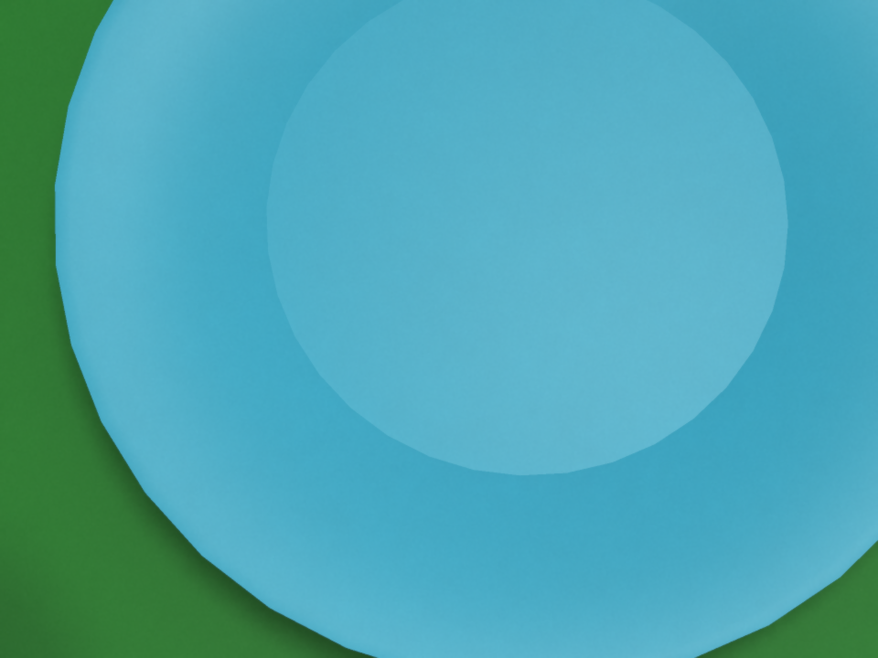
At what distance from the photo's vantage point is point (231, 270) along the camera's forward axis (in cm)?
34.3

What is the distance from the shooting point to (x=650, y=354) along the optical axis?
342 mm

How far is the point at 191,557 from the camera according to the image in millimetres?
339

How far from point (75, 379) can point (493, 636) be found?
0.324 ft

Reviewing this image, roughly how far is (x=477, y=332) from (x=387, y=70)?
5.8 cm

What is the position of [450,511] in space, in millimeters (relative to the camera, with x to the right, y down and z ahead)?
(2, 35, 332)

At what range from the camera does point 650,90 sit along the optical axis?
0.352 meters

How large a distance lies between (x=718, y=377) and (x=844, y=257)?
3.4 centimetres

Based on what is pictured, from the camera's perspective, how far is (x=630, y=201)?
348mm

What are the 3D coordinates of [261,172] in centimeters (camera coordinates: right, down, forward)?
(-3.6, -3.2, 34.9)

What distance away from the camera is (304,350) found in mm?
343

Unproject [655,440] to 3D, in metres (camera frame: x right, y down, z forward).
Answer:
(0.042, 0.022, 0.339)

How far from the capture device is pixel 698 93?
1.155 feet

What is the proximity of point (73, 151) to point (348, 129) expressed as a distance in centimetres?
5.5

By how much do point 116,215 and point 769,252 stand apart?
13.0 cm

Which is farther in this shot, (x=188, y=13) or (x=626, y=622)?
(x=188, y=13)

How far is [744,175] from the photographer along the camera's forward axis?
0.349 metres

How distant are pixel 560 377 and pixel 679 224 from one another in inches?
1.56

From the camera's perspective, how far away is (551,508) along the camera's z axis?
33.3cm

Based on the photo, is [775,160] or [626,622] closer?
[626,622]
